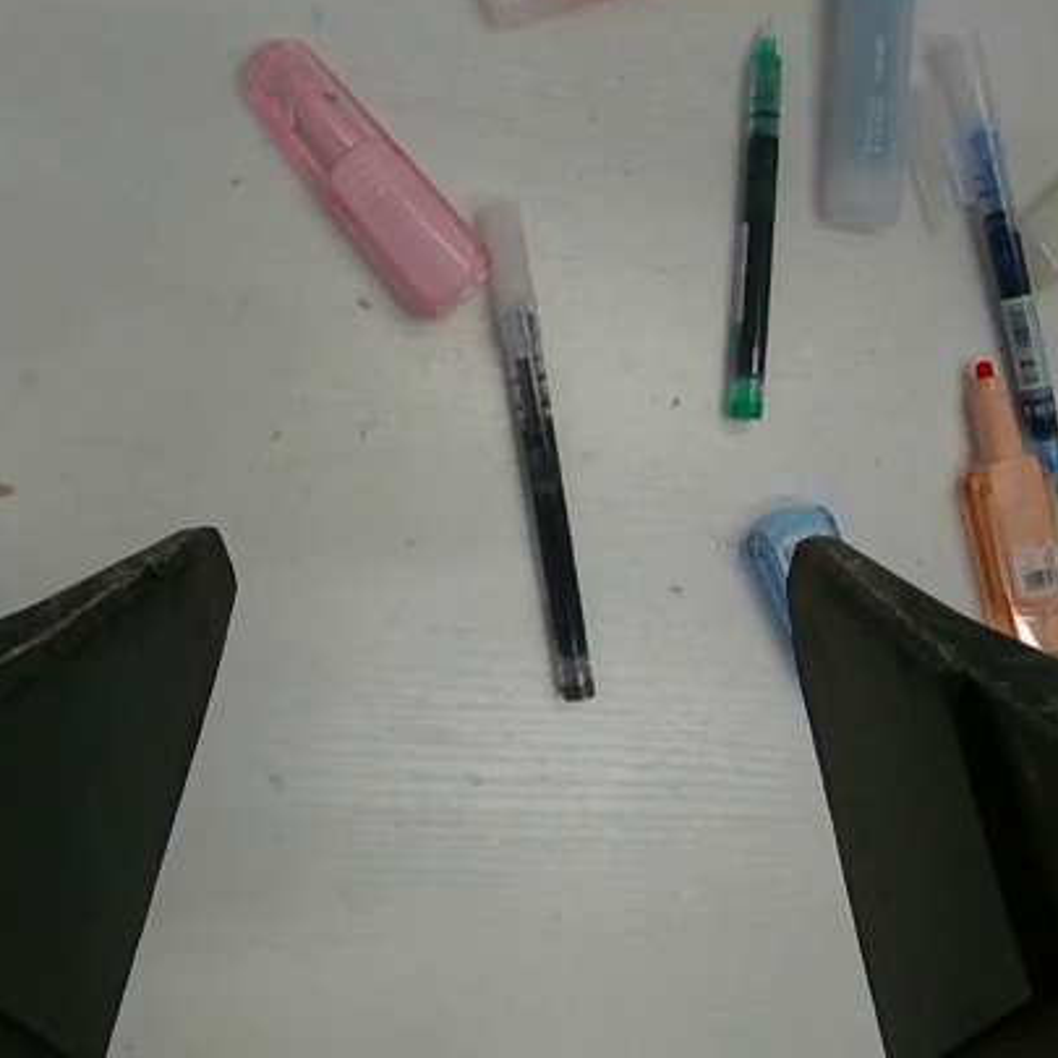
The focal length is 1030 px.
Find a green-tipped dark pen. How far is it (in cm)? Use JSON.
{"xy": [745, 403], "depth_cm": 30.3}
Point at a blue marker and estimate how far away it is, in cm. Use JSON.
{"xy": [954, 58], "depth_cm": 32.8}
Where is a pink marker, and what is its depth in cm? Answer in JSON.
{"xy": [395, 215], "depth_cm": 27.3}
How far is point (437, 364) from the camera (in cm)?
28.9
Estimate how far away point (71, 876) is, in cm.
10.2
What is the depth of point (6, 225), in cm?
26.4
